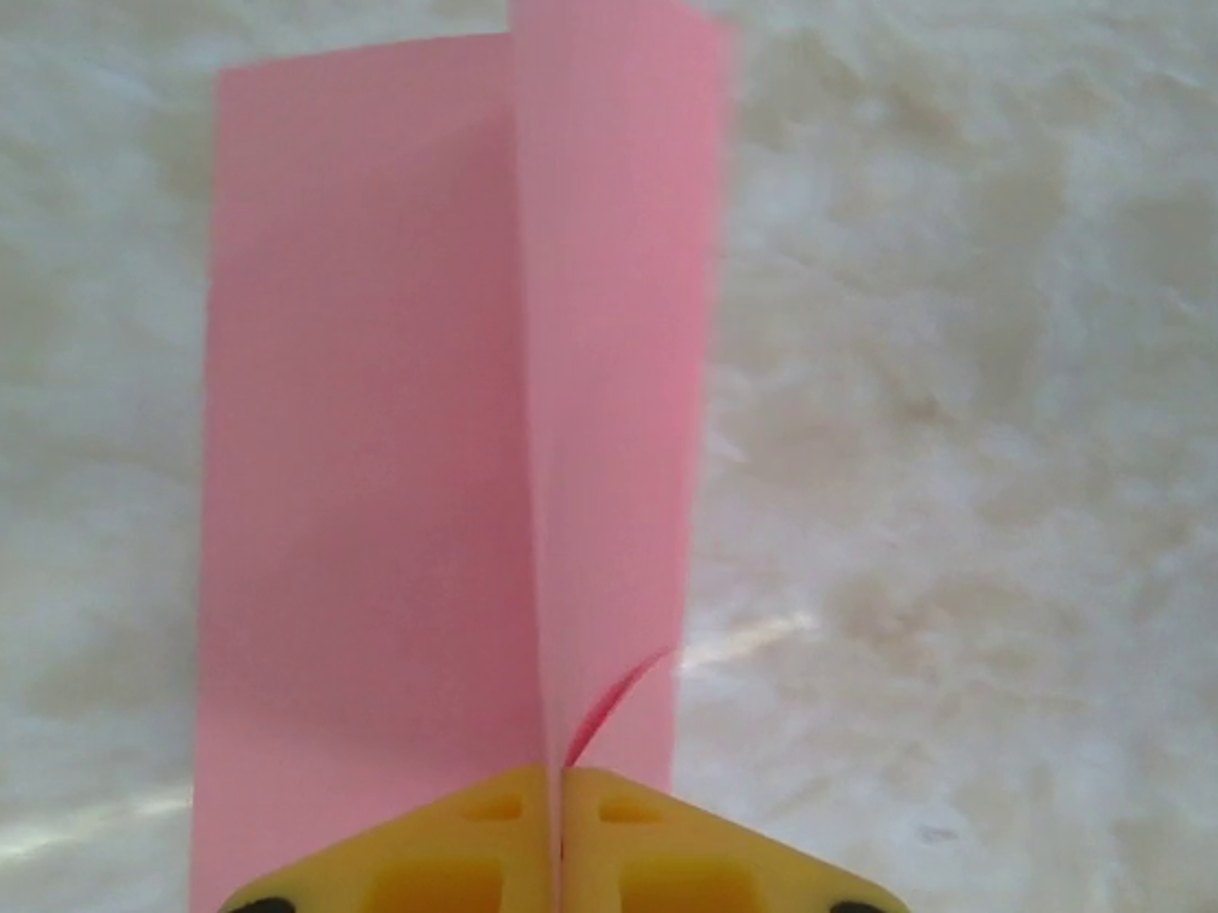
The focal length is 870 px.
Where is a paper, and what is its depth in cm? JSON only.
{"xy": [463, 230], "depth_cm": 29.3}
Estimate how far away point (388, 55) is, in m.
0.307
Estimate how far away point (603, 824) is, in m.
0.076
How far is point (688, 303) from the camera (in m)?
0.315
